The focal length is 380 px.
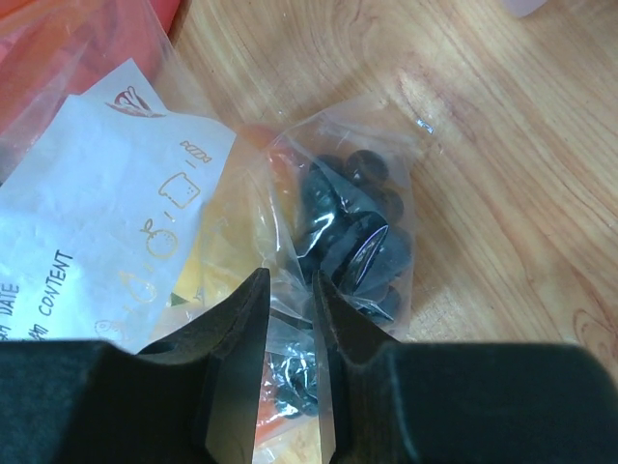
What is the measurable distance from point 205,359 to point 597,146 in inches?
6.02

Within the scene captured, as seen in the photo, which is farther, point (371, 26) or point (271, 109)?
point (271, 109)

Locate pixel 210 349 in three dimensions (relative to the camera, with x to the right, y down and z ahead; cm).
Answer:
(-1.9, 2.3, 7.3)

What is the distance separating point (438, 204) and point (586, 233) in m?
0.056

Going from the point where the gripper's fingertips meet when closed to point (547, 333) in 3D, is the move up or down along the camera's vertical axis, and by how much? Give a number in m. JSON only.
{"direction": "down", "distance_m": 0.024}

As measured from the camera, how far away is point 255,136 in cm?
21.6

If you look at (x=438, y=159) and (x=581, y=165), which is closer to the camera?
(x=581, y=165)

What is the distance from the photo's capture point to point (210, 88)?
233 mm

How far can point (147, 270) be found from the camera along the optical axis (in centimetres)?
13.2

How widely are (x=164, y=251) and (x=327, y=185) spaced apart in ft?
0.232

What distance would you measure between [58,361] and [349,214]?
0.447 feet

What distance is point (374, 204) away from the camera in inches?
6.54

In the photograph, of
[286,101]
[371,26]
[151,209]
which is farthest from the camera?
[286,101]

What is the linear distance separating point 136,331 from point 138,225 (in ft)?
0.131

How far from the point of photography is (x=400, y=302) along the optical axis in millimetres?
177

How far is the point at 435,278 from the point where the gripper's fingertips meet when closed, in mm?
73

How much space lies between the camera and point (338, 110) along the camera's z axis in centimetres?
18.9

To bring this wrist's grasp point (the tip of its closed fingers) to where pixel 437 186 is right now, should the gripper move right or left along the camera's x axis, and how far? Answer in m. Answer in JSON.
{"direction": "right", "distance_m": 0.066}

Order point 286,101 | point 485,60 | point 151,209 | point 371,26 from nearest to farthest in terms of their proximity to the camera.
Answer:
point 151,209
point 485,60
point 371,26
point 286,101

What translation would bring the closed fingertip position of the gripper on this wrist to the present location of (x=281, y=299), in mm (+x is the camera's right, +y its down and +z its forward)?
(-4, 11, 15)

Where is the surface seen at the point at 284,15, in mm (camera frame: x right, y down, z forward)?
(-12, -112, 196)

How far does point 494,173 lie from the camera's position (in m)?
0.156

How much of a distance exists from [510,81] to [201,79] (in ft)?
0.576

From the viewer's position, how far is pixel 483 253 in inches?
6.45

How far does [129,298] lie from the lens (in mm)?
134

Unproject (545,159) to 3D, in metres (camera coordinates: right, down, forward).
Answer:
(0.093, -0.027, 0.145)

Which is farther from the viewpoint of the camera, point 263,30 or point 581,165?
point 263,30
